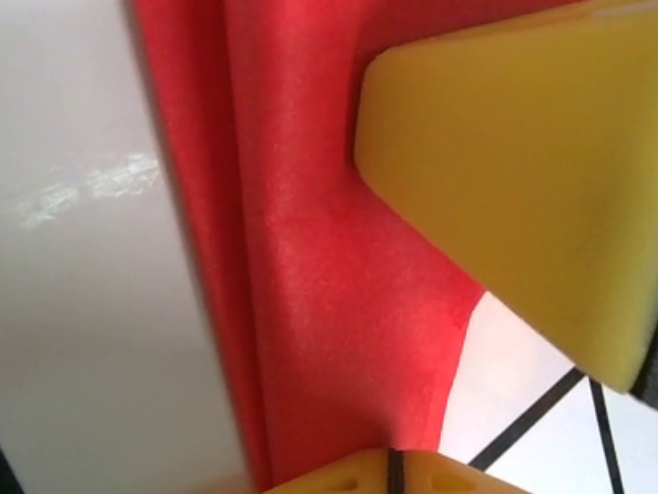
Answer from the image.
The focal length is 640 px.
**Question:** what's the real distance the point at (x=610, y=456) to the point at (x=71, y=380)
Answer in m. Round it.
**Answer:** approximately 0.11 metres

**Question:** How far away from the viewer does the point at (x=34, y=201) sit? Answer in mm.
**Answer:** approximately 69 millimetres

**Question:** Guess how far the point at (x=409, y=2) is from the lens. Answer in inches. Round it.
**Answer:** approximately 3 inches

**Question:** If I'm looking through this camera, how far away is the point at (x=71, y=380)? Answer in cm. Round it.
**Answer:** approximately 7 centimetres

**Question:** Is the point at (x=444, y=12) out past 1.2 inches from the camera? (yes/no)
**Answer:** yes

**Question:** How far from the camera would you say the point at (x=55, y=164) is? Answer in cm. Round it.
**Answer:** approximately 7 centimetres

